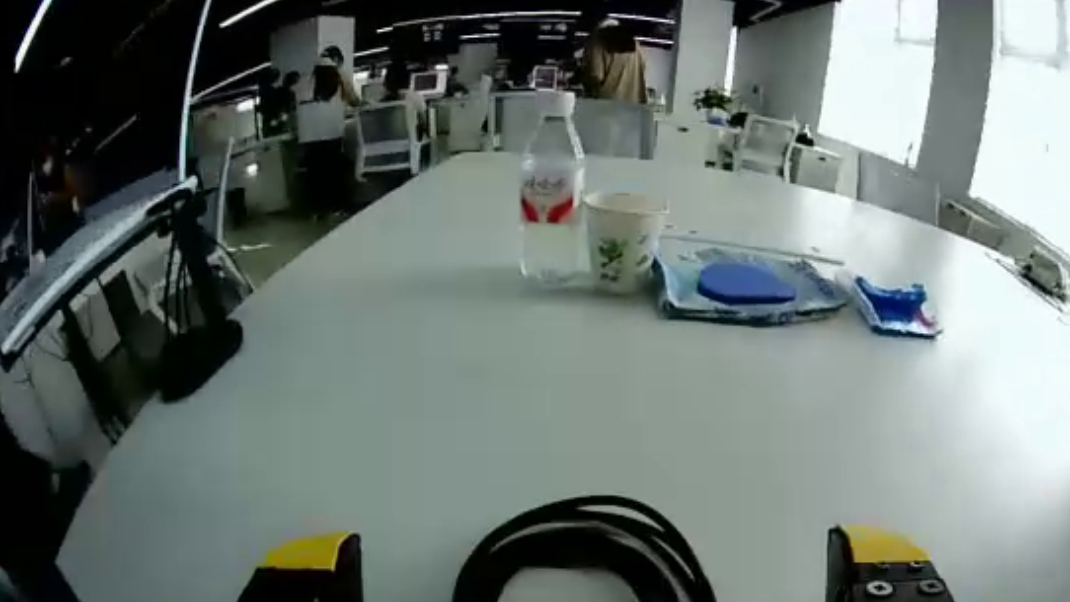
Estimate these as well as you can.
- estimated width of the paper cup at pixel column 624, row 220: 58 mm
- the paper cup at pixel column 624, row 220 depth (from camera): 330 mm
